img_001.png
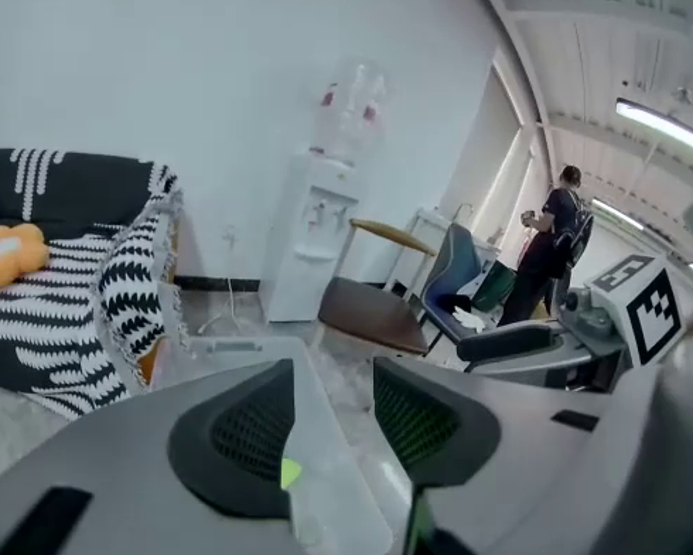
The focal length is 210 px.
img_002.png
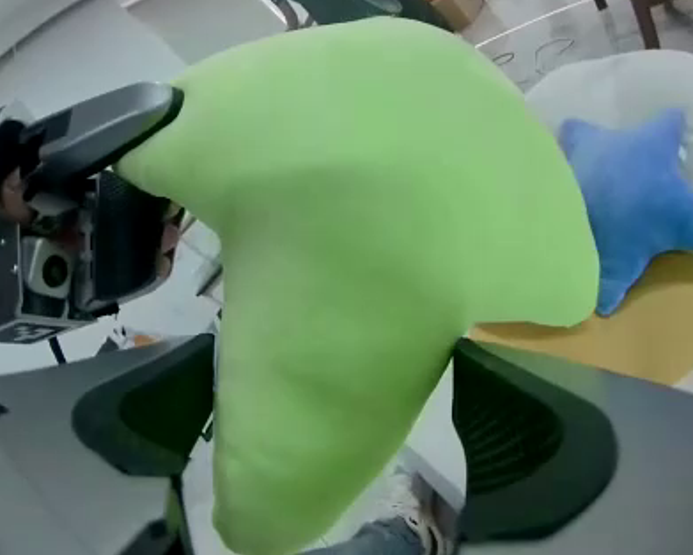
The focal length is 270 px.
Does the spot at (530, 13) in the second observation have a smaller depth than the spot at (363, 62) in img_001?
no
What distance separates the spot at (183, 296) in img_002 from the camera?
roughly 1722 mm
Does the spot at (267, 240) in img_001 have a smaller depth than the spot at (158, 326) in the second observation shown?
yes
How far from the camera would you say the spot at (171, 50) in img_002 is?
roughly 1403 mm
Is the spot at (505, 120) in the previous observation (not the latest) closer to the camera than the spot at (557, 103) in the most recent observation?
no
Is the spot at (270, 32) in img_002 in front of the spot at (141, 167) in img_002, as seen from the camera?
no
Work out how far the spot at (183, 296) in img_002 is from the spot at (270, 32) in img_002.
roughly 2772 mm
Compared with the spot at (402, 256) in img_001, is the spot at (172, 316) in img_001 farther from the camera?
no
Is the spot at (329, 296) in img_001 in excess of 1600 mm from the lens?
no
